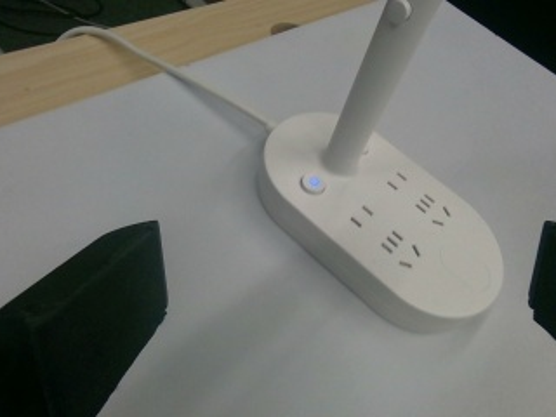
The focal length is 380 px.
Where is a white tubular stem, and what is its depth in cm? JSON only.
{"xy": [405, 19], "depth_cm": 16.3}
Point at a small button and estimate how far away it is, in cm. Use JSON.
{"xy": [313, 185], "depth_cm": 23.7}
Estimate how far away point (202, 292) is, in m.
0.213
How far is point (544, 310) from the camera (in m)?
0.082
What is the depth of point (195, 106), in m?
0.294
